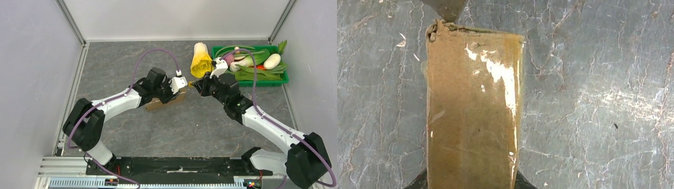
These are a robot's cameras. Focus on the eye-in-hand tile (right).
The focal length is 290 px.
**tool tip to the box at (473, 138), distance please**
~5.3 cm

